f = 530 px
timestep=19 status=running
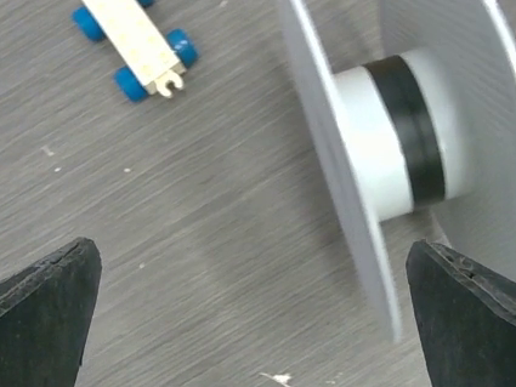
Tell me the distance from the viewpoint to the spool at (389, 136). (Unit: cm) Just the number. 23.7
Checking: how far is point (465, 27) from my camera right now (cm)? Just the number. 20.1
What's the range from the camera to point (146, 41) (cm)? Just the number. 38.1
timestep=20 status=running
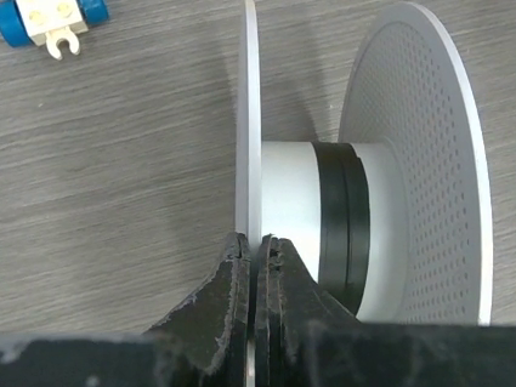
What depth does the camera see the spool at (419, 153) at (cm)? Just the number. 18.4
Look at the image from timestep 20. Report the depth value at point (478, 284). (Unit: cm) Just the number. 14.4
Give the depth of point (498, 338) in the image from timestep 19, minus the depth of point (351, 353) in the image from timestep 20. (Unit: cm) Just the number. 6.1
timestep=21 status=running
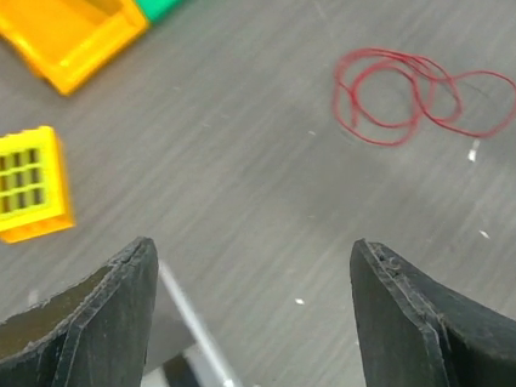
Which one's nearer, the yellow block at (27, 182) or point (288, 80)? yellow block at (27, 182)
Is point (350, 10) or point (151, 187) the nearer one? point (151, 187)
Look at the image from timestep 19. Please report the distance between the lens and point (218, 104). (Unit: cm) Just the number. 39.7
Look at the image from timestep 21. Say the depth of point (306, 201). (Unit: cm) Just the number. 50.7
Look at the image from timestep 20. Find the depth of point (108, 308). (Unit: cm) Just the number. 32.6
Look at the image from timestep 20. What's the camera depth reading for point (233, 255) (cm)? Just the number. 12.7
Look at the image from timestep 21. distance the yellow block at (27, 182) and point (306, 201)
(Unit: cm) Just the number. 26.1
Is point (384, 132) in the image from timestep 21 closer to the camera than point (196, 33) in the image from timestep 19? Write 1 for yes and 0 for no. 0
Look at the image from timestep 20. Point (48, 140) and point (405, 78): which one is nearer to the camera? point (405, 78)
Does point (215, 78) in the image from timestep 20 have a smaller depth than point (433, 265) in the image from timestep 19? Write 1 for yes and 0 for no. 0
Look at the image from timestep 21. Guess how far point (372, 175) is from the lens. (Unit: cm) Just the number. 51.5
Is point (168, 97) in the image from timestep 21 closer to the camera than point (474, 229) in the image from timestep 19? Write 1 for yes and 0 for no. 0
